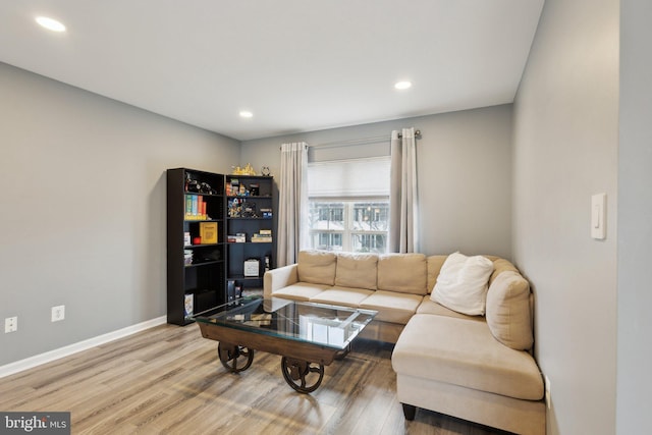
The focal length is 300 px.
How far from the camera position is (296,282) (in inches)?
145

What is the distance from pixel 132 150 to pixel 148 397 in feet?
8.15

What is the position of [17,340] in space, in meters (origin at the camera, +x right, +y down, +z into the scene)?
(-2.52, 1.01, 2.42)

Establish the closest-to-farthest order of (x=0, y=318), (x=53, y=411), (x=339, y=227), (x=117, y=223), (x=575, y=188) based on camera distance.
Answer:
(x=575, y=188)
(x=53, y=411)
(x=0, y=318)
(x=117, y=223)
(x=339, y=227)

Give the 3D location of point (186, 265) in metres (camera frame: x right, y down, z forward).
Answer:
(-1.67, 0.57, 3.54)

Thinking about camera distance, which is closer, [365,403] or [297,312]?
[365,403]

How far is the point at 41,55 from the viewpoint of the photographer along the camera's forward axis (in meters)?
2.22

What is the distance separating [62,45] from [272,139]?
2.61 metres

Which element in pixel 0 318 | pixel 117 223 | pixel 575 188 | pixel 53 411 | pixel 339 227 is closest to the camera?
pixel 575 188

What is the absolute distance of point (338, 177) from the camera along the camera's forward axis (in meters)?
4.04

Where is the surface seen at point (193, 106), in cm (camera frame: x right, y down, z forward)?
(-146, -122, 326)

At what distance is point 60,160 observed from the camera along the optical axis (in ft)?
8.77

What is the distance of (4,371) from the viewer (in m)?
2.33

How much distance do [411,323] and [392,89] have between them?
2107 millimetres

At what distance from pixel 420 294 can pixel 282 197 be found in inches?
87.3

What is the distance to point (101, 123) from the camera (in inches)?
117

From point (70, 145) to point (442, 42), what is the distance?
3296 millimetres

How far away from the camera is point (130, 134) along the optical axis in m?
3.22

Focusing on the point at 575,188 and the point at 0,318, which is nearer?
the point at 575,188

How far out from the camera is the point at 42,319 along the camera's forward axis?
101 inches

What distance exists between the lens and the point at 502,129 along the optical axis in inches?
124

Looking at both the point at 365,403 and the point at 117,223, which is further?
the point at 117,223

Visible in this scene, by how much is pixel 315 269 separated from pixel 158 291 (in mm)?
1889
